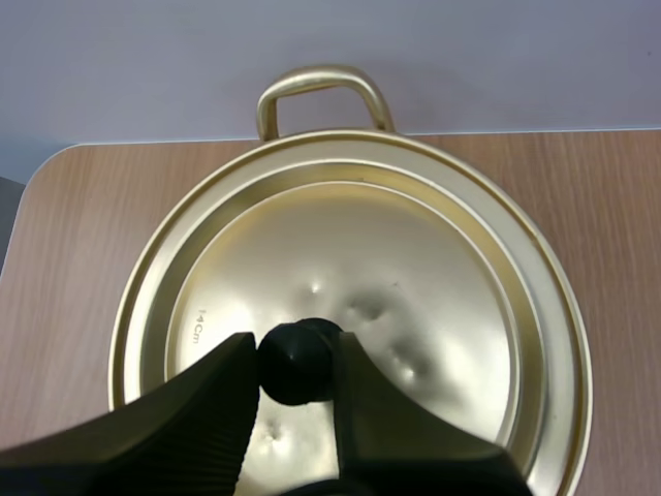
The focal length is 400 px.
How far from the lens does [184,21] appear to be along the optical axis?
15.5cm

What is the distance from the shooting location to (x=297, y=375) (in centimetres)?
11.5

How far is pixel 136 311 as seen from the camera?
0.163 m

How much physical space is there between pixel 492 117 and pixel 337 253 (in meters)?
0.121

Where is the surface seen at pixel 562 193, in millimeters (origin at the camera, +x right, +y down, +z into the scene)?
(116, -28, 206)

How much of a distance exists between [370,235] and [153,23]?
120 mm

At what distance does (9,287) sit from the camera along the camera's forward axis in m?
0.283

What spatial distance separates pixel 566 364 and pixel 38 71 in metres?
0.264

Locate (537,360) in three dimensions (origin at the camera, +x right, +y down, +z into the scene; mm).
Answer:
(64, 36, 127)

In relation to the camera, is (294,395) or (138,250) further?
(138,250)

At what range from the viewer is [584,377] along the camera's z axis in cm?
12.2

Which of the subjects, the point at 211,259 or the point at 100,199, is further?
the point at 100,199

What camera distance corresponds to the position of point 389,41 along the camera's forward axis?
0.522 feet

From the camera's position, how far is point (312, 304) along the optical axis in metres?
0.149

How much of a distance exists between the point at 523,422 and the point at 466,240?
0.061 m

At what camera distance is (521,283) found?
0.132m

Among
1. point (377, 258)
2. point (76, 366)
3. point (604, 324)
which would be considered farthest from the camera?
point (76, 366)

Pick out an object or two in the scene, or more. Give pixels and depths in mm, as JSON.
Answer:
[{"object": "black knob", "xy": [295, 363], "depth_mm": 115}]
